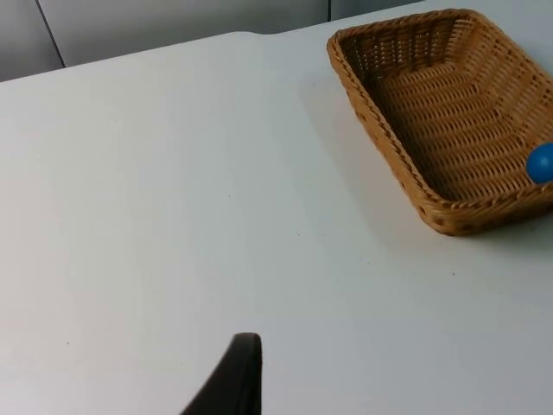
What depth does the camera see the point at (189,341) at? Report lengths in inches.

About 16.8 in

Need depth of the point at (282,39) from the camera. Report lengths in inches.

About 28.7 in

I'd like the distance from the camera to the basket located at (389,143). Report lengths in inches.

About 18.9 in

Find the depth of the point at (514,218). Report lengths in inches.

About 18.6 in

